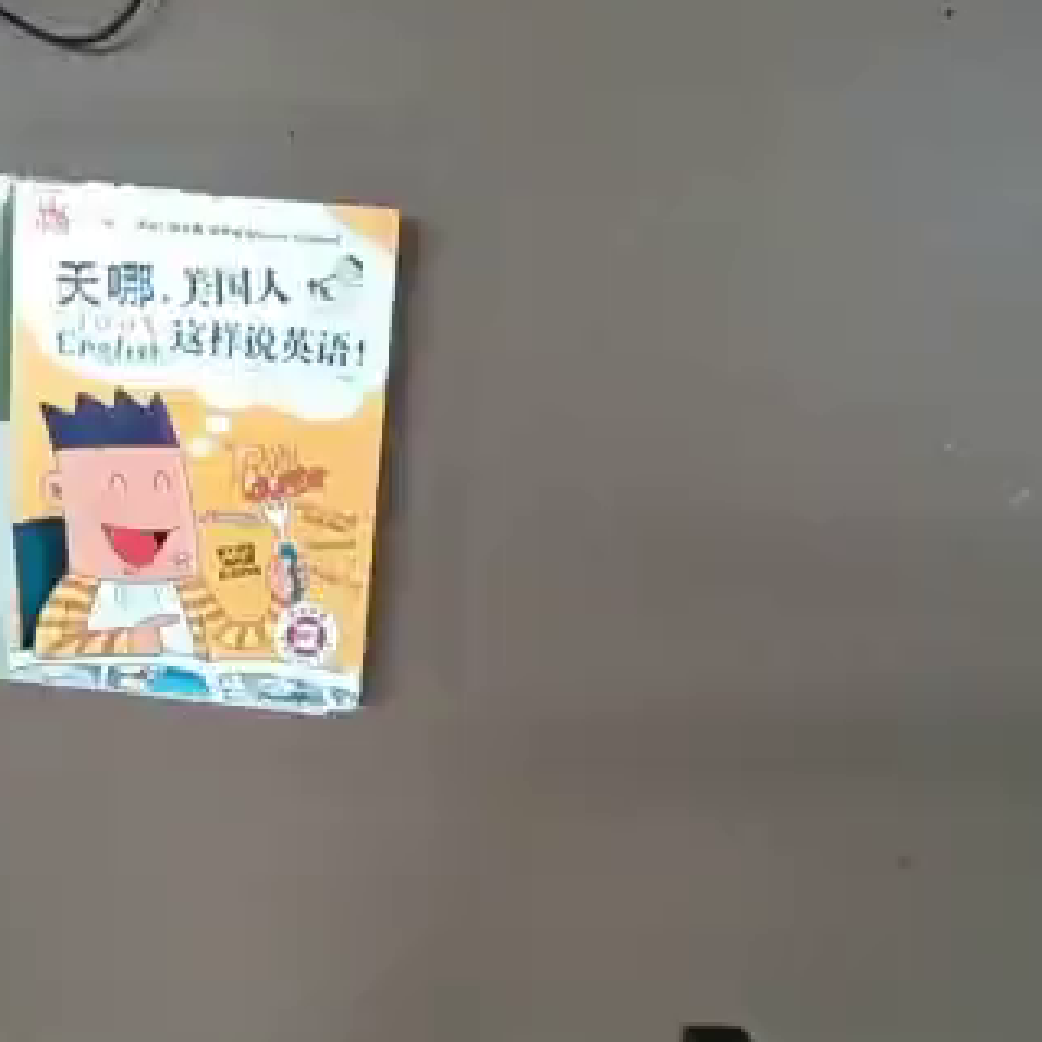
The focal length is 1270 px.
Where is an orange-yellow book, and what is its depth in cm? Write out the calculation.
Location: (191, 442)
Endpoints: (166, 698), (202, 193)
Size in the image = sqrt((202 - 166)^2 + (698 - 193)^2) = 506 px
Real size ≈ 23.8 cm
Depth = focal length * real size / size in the image = 1270 * 23.8 / 506 = 59.7 cm
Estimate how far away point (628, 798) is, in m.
0.66
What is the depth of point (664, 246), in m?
0.59
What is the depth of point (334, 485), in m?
0.60
